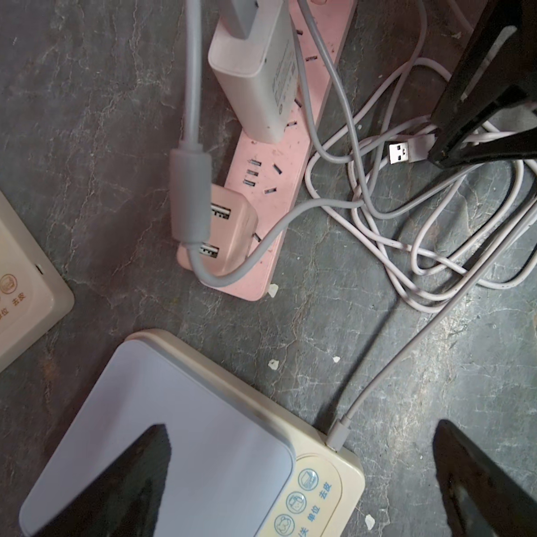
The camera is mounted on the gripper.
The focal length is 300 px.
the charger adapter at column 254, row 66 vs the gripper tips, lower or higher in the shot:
Higher.
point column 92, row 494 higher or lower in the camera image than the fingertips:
Lower.
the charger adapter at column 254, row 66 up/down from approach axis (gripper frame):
102 millimetres up.
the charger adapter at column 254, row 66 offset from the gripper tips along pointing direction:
93 millimetres.
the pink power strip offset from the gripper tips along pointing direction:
133 millimetres.
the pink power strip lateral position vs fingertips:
21 millimetres left.
